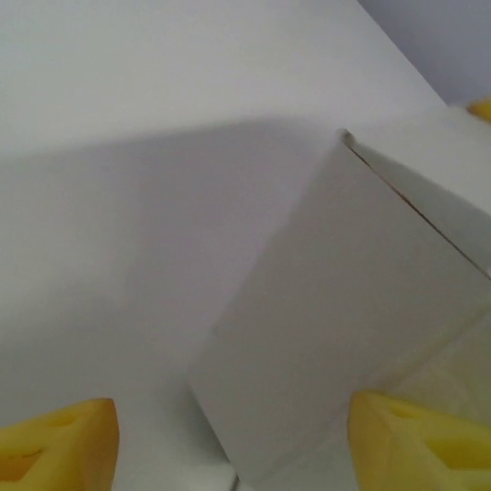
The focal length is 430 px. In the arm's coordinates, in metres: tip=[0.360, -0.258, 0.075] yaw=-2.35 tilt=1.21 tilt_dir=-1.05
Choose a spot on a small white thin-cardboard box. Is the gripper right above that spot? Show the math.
Small white thin-cardboard box: pixel (369, 292)
Going straight down, the gripper lands at: (118, 469)
Gap right in the image ≈ 0.015 m
Gap up in the image ≈ 0.020 m
Image right, in the arm's axes = (cos(yaw), sin(yaw)) = (cos(-2.35), sin(-2.35)) = (-0.703, -0.711)
Image up, in the arm's axes = (-sin(yaw), cos(yaw)) = (0.711, -0.703)
Move = gap right * image right + gap up * image up = 0.015 * (-0.703, -0.711) + 0.020 * (0.711, -0.703) = (0.004, -0.025) m
New position = tip + move = (0.360, -0.258) + (0.004, -0.025) = (0.364, -0.283) m
Distance to move = sqrt(0.004^2 + (-0.025)^2) = 0.025 m
Lined up (within 0.02 m)? 0.025 >= 0.02, so no
